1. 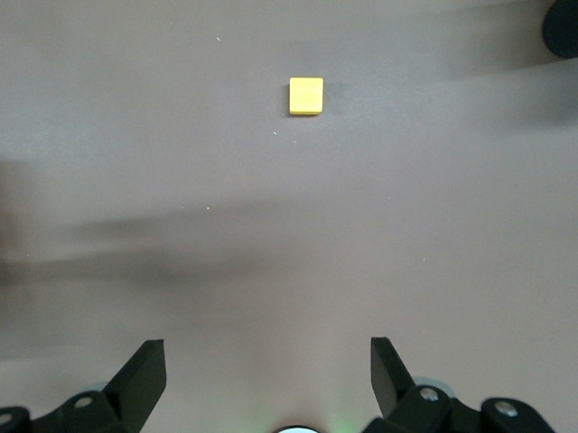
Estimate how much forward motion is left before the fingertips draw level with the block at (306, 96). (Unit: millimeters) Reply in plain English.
The along-axis distance from the fingertips to the block at (306, 96) works out to 386 millimeters.
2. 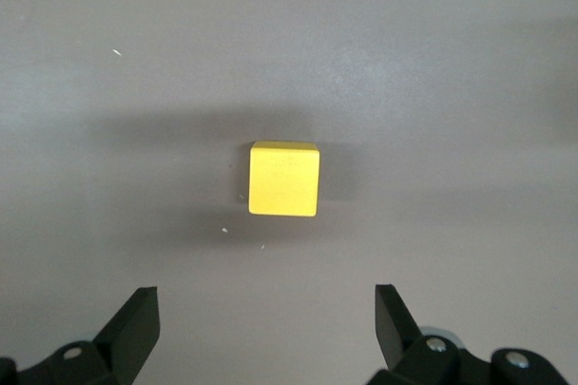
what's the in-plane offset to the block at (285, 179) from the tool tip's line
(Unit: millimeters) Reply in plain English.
To center the block at (285, 179) on the tool axis, the gripper moves 7 millimeters right and 33 millimeters up.
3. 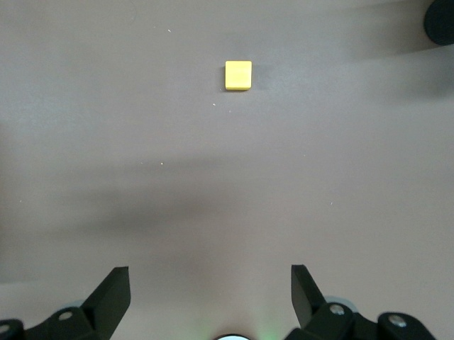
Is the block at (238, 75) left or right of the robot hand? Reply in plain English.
For alignment with the block at (238, 75), the direction of travel is right.
